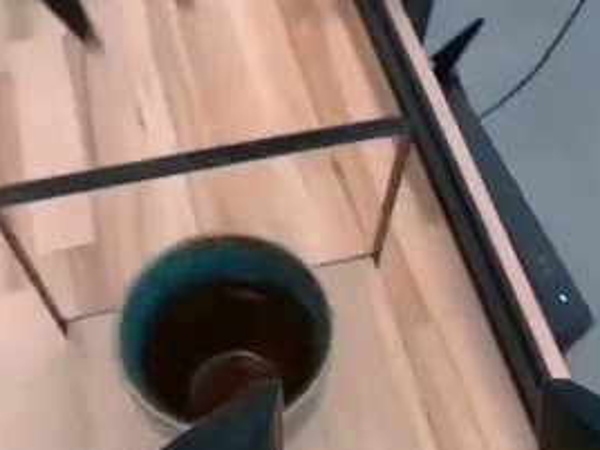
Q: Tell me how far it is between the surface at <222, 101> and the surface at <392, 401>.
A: 293 mm
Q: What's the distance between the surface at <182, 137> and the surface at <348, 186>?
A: 135 mm
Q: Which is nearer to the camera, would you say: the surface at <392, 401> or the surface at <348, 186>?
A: the surface at <392, 401>
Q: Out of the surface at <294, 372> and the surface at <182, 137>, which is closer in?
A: the surface at <294, 372>
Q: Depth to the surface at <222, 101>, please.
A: 603 mm
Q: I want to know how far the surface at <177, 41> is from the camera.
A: 634 mm
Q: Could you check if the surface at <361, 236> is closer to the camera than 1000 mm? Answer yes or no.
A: yes
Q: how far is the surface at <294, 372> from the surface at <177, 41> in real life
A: 343 mm
